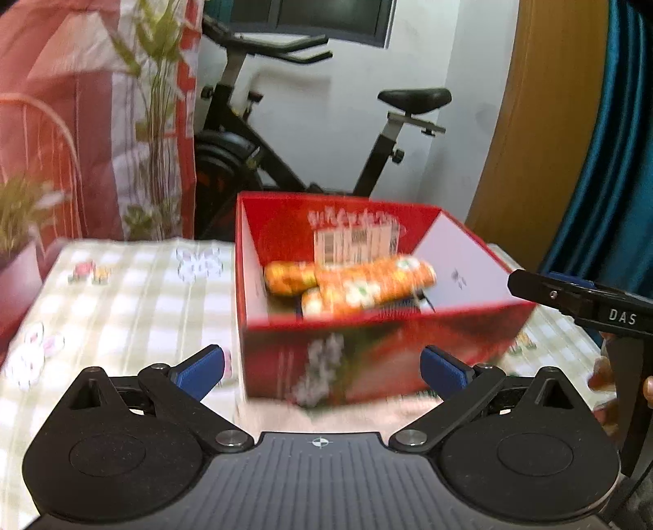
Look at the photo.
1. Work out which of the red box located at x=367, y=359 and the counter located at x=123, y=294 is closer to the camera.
Closer: the red box
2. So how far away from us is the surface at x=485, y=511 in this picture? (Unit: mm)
I'd say 36 millimeters.
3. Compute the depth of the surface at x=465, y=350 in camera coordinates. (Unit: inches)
10.7 inches, roughly.
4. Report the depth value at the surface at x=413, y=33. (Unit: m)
Depth: 0.911 meters.
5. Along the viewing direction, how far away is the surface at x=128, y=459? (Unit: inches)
Close to 1.8 inches.
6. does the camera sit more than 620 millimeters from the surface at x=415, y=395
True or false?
false
